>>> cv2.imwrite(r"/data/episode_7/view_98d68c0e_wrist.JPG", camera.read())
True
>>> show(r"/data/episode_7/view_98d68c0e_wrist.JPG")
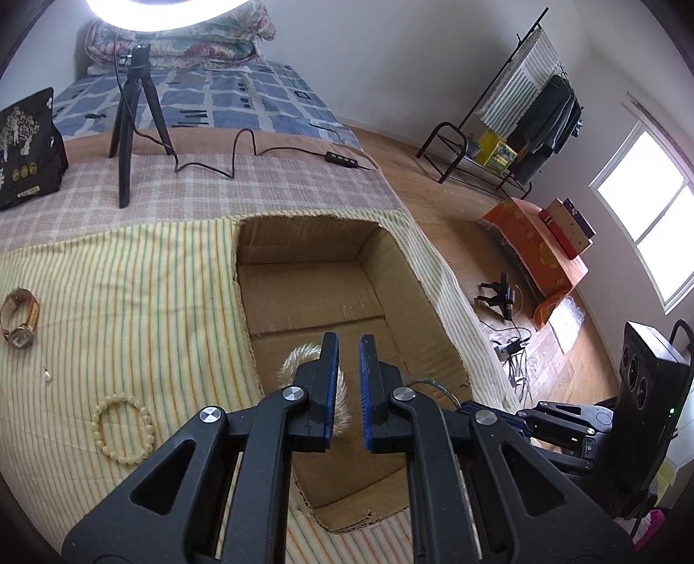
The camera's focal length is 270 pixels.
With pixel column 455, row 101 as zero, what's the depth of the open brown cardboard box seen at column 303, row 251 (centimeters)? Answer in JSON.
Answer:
{"estimate_cm": -139.4}
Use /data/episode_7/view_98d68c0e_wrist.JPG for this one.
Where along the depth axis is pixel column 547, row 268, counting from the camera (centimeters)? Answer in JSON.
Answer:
{"estimate_cm": 121.0}
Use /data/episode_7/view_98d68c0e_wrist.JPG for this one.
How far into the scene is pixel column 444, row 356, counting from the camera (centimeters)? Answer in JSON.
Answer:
{"estimate_cm": 24.3}
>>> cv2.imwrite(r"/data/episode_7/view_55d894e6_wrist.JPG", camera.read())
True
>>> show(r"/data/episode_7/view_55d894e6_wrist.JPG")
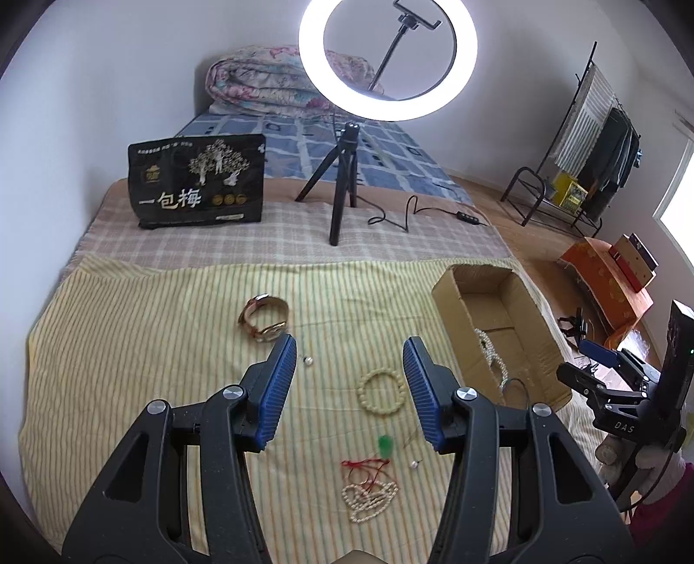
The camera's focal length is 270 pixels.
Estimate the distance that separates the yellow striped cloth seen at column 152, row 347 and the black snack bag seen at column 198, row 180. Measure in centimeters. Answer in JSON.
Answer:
{"estimate_cm": 26.0}
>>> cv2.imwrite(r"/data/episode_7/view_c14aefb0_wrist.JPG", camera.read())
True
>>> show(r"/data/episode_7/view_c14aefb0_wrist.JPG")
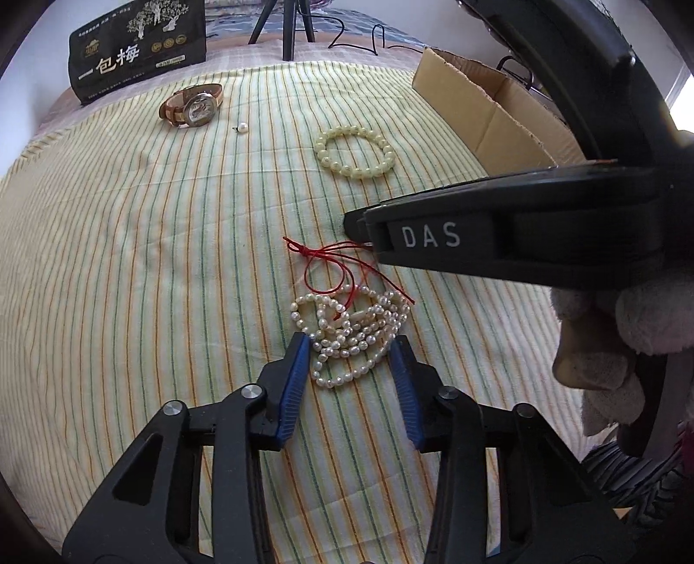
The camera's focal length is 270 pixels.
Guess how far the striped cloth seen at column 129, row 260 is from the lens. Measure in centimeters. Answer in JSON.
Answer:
{"estimate_cm": 11.5}
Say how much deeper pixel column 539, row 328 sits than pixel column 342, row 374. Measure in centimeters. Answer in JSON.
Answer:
{"estimate_cm": 3.1}
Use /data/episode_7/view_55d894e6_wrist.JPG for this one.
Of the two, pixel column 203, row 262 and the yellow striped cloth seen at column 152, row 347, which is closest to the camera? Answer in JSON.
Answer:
{"estimate": "yellow striped cloth seen at column 152, row 347"}
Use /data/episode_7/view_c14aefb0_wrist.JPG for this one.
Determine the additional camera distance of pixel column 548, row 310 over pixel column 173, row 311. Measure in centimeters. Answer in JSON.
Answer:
{"estimate_cm": 4.2}
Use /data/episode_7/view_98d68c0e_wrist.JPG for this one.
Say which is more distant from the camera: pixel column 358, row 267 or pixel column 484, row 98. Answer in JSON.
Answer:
{"estimate": "pixel column 484, row 98"}
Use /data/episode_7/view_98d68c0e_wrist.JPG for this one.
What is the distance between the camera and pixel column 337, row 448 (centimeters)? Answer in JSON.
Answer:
{"estimate_cm": 18.9}
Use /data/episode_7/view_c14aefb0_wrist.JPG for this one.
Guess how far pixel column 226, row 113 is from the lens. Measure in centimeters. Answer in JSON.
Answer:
{"estimate_cm": 18.9}
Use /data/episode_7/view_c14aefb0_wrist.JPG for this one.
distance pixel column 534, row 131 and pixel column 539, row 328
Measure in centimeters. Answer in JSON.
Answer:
{"estimate_cm": 29.7}
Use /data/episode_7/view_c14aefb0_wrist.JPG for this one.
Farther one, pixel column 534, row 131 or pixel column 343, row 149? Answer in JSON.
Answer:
{"estimate": "pixel column 534, row 131"}
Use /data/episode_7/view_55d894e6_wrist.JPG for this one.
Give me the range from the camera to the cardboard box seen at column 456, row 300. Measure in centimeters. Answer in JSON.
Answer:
{"estimate_cm": 34.7}
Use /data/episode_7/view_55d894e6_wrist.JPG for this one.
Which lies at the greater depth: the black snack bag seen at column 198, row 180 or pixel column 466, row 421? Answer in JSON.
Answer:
{"estimate": "black snack bag seen at column 198, row 180"}
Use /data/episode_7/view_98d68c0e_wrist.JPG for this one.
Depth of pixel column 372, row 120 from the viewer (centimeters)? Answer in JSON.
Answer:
{"estimate_cm": 167.3}
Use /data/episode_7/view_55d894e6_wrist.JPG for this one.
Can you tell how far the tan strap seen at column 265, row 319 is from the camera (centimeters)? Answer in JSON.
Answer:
{"estimate_cm": 32.0}
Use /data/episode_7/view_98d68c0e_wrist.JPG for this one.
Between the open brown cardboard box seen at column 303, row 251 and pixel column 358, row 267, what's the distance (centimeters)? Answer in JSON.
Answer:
{"estimate_cm": 7.5}
